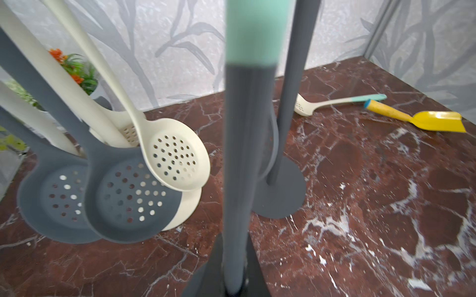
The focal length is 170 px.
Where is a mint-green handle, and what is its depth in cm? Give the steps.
Location: (377, 97)
Endpoints: (351, 98), (386, 96)
Size in pixels = √((386 - 351)² + (98 - 96)²) = 35 px
Actual size ≈ 10.5 cm
Distance from the camera = focal length · actual size / size in pixels = 170 · 10.5 / 35 = 51.0 cm
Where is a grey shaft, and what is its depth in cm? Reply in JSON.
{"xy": [306, 9], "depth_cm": 12.9}
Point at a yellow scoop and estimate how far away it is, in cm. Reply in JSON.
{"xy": [433, 121], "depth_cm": 40.2}
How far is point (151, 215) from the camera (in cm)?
21.2
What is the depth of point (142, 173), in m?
0.213
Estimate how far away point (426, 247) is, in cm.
27.3
